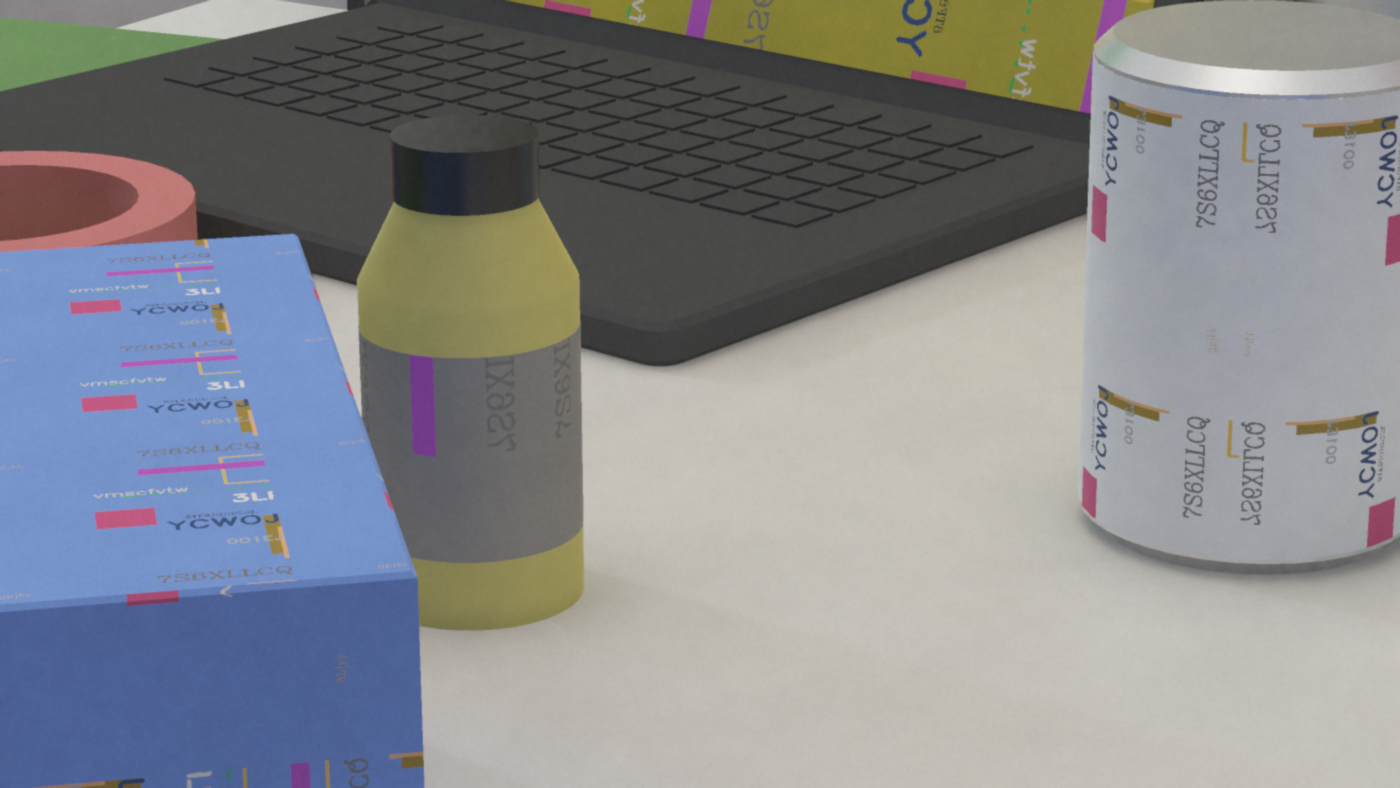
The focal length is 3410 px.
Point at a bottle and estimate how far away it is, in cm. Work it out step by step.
Pixel: (476, 375)
Edges: (463, 115), (477, 630)
Apparent size = sqrt((477 - 463)**2 + (630 - 115)**2) = 515 px
Real size ~ 10.5 cm
Depth = focal length * real size / apparent size = 3410 * 10.5 / 515 = 69.5 cm
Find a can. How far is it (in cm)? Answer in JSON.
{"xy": [1244, 286], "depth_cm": 70.2}
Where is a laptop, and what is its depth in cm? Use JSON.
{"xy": [645, 139], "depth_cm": 102.3}
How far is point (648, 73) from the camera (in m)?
1.10
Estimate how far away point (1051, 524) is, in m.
0.76
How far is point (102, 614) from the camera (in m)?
0.47
